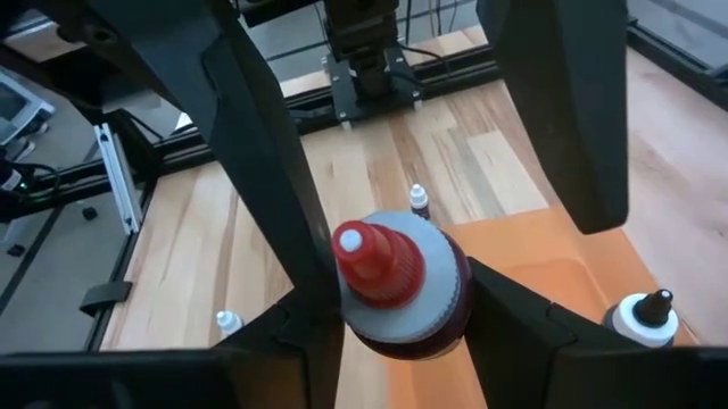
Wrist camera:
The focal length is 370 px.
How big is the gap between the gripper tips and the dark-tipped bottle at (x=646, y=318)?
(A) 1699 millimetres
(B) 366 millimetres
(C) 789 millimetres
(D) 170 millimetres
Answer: D
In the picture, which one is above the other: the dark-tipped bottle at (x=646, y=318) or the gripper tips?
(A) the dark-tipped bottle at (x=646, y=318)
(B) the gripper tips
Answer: B
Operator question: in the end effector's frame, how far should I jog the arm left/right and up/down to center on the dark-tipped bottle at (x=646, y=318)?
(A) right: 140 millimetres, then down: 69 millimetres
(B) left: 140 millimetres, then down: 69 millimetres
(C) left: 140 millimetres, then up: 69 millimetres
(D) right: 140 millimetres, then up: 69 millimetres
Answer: A
